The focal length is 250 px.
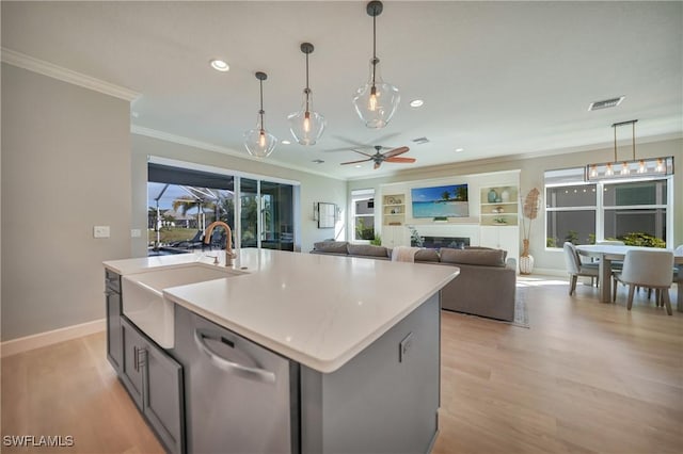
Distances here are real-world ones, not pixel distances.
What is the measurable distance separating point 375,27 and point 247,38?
3.45 feet

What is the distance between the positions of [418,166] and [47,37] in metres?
6.70

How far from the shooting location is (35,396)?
178 centimetres

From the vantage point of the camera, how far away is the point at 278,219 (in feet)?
21.5

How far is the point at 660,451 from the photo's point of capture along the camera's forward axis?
4.47ft

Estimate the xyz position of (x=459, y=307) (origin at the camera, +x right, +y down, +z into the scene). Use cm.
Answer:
(159, 109, 345)

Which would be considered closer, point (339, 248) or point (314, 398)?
point (314, 398)

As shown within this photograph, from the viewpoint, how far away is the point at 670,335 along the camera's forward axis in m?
2.65

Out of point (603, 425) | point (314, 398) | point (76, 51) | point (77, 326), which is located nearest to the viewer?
point (314, 398)

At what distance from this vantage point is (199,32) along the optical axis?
2047mm

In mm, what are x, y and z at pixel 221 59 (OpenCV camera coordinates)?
(-1118, -1566, 2375)

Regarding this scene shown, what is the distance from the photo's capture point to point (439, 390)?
1.54 meters

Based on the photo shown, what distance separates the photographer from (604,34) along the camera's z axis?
2066 millimetres

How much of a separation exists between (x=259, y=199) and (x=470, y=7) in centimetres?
507

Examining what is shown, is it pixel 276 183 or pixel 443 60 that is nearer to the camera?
pixel 443 60

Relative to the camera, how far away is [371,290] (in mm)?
1127

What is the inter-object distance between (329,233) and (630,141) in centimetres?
670

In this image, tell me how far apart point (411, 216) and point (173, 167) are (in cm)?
584

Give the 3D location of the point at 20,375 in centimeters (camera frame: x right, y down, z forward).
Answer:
(-253, 117, 201)

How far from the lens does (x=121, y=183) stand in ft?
9.70

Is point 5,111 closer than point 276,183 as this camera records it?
Yes

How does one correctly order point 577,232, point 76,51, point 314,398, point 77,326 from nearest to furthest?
point 314,398 < point 76,51 < point 77,326 < point 577,232

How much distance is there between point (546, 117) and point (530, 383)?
145 inches
